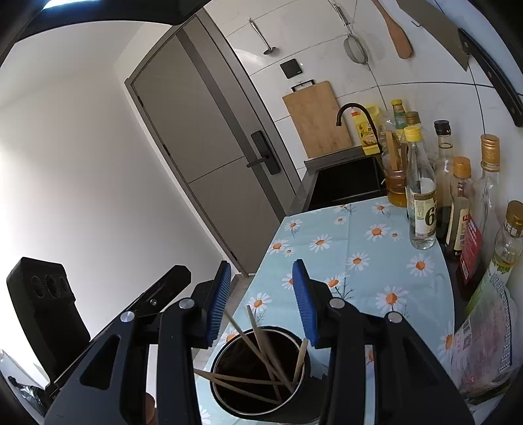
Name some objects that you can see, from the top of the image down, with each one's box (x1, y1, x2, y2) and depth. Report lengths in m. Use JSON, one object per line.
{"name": "gray door", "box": [128, 17, 295, 274], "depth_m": 1.141}
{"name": "wooden cutting board", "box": [282, 81, 352, 158], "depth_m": 0.883}
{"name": "yellow plastic bottle", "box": [351, 105, 380, 156], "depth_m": 0.819}
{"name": "clear glass bottle", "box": [404, 126, 437, 249], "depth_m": 0.269}
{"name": "wooden chopstick", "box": [293, 338, 309, 382], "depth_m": 0.140}
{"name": "wooden chopstick", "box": [194, 369, 285, 385], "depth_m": 0.148}

